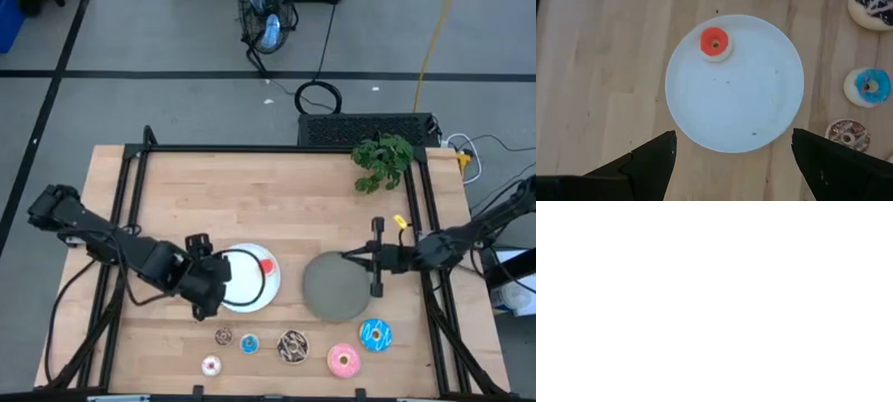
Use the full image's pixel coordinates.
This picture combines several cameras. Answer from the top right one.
Exceeds 0.12m in width: the plate at <734, 84>? Yes
How much distance separates the camera from the plate at <734, 84>? Reply in plain English. It's 0.280m away.
